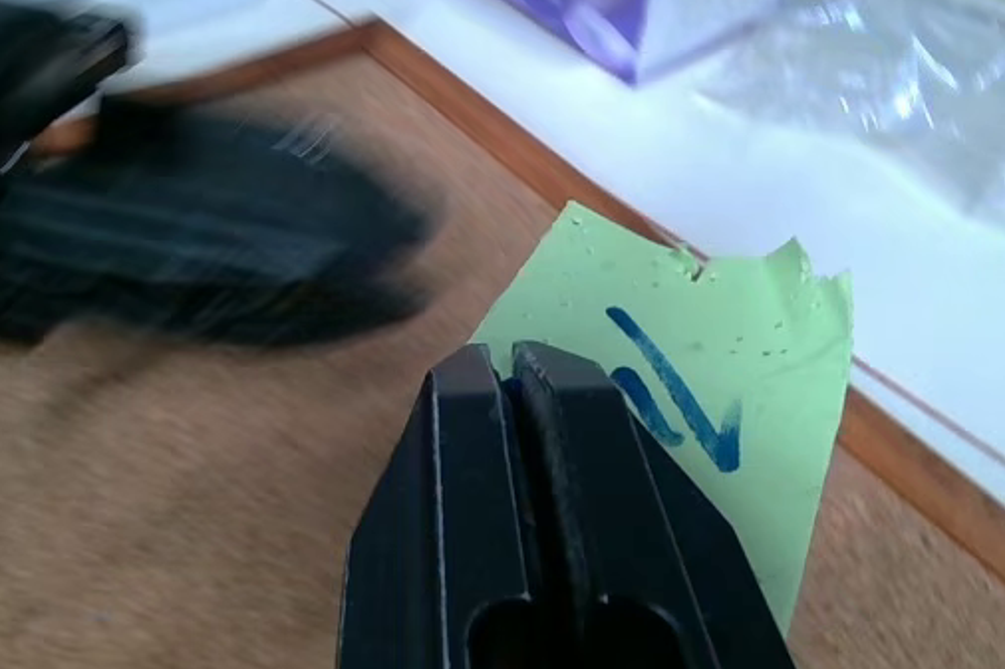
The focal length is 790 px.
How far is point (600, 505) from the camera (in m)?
0.06
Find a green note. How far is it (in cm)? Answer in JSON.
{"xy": [727, 354], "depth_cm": 11.6}
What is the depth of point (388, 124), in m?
0.29
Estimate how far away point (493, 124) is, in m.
0.29
